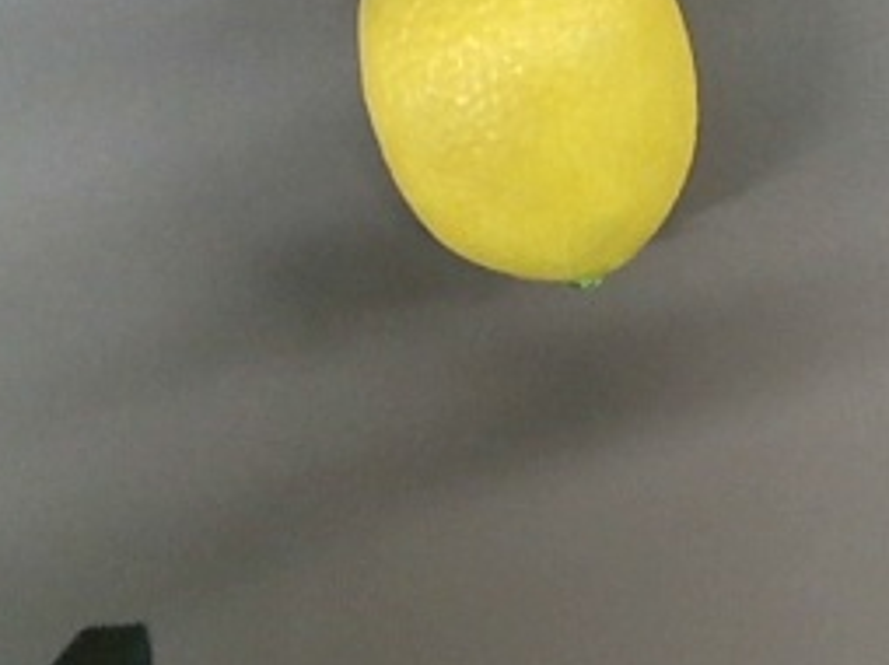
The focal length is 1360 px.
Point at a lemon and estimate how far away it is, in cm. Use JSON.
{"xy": [523, 43], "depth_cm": 25.1}
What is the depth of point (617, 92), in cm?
25.7
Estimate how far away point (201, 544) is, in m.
0.33
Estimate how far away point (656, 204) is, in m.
0.27
